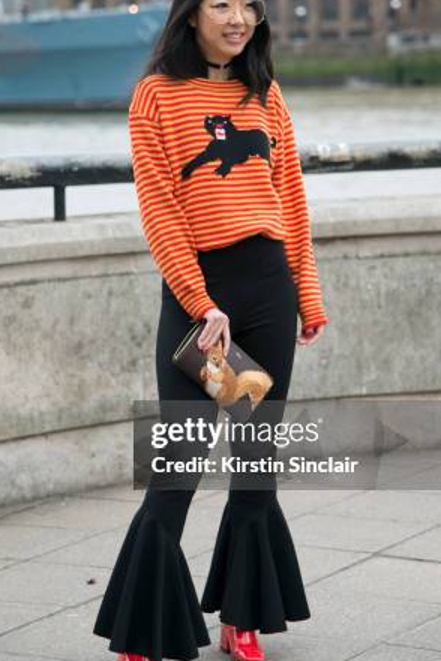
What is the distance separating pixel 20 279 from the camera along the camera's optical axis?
5317 mm

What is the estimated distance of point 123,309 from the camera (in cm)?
556

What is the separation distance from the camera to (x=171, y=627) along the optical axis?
3.78 metres

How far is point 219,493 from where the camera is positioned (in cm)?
554

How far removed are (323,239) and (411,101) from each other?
194ft

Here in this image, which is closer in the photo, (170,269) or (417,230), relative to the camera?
(170,269)

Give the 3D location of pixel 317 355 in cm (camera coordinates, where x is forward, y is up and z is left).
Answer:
(592, -9, -33)

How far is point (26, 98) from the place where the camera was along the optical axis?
220ft

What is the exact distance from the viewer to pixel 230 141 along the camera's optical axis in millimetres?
3686

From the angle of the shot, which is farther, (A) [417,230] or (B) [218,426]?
(A) [417,230]

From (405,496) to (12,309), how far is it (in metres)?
1.33

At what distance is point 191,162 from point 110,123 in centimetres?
5269

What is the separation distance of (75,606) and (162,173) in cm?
122

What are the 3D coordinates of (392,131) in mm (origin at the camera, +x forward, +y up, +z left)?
(40511, 4607, -3967)

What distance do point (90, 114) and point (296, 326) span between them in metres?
60.8

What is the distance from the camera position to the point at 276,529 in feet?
12.8

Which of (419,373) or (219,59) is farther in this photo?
(419,373)

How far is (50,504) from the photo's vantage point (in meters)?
5.45

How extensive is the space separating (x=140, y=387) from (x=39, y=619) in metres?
1.54

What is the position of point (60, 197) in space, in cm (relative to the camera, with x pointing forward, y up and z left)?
(550, 42, 50)

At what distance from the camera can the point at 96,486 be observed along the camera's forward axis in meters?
5.63
